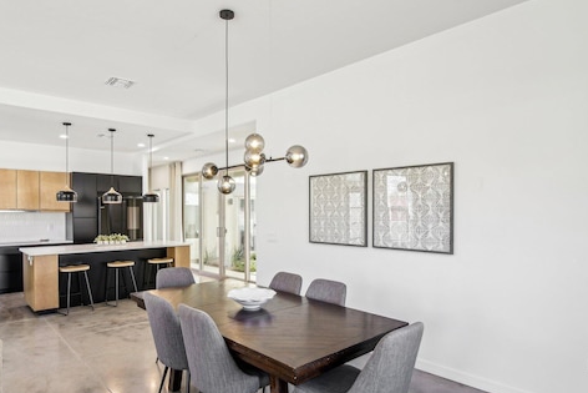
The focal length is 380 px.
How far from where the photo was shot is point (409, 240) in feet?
12.1

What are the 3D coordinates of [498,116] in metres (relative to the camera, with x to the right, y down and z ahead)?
(1.63, -0.63, 3.26)

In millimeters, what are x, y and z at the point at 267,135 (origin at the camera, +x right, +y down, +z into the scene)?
(-377, -818, 5218)

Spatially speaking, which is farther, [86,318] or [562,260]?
[86,318]

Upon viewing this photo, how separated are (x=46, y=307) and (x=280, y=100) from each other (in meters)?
4.40

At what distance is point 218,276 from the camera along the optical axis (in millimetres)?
8418

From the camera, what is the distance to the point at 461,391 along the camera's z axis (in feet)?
10.5

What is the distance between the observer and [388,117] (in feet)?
13.0

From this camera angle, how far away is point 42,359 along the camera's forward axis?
3.57m

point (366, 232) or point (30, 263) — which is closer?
point (366, 232)

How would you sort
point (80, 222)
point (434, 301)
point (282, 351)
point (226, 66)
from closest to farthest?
point (282, 351) < point (434, 301) < point (226, 66) < point (80, 222)

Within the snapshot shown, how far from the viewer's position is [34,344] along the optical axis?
13.0ft

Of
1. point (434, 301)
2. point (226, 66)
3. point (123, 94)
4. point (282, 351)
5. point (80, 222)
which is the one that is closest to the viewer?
point (282, 351)

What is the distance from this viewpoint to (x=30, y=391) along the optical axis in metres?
2.93

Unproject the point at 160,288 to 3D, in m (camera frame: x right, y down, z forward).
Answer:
(-1.30, 0.89, 3.57)

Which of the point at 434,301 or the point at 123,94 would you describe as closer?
the point at 434,301

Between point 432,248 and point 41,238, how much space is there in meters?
7.50

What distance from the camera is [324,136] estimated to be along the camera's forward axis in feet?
14.9

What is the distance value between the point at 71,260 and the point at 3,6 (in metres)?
3.89

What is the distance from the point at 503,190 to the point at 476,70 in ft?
3.38

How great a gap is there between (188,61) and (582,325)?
4089 mm

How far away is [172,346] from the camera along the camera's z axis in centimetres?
256

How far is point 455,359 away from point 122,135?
603cm
